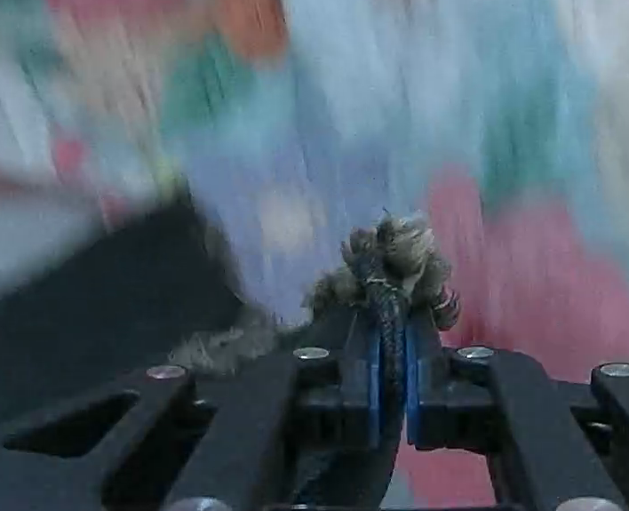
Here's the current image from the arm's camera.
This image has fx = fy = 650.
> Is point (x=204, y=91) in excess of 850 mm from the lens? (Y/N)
N
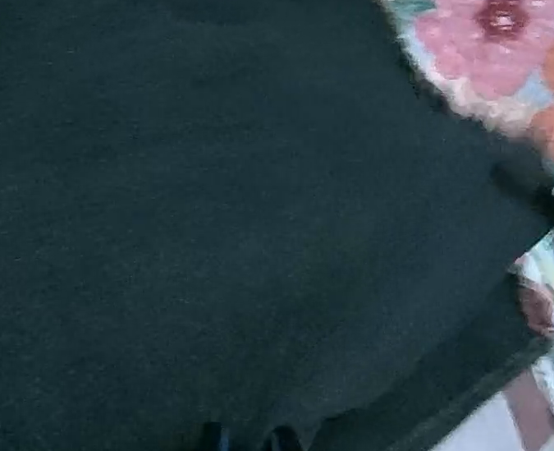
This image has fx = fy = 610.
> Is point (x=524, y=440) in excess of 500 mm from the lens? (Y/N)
N
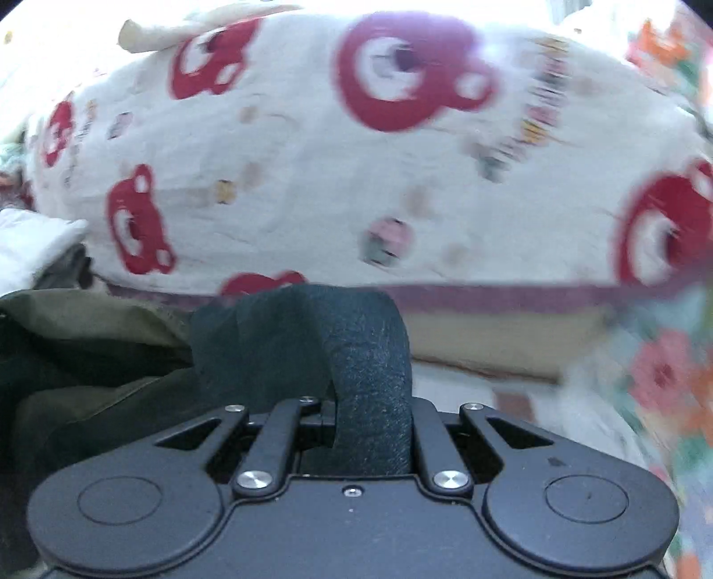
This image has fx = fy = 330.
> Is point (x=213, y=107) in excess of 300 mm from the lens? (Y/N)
Y
